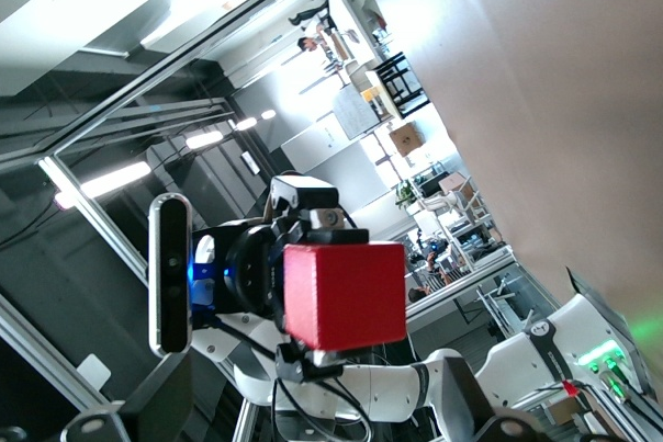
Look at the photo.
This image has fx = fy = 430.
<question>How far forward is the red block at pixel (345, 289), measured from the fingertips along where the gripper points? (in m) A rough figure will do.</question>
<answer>The red block at pixel (345, 289) is 0.04 meters ahead.</answer>
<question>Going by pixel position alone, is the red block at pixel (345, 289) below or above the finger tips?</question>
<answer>The red block at pixel (345, 289) appears above the finger tips in the photo.</answer>
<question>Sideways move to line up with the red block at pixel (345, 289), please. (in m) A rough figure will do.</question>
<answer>Roughly 0.01 meters right.</answer>
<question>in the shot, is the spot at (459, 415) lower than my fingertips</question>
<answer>Yes.</answer>
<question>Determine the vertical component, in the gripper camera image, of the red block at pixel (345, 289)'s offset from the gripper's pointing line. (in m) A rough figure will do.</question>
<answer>0.02 meters up in the tool frame.</answer>
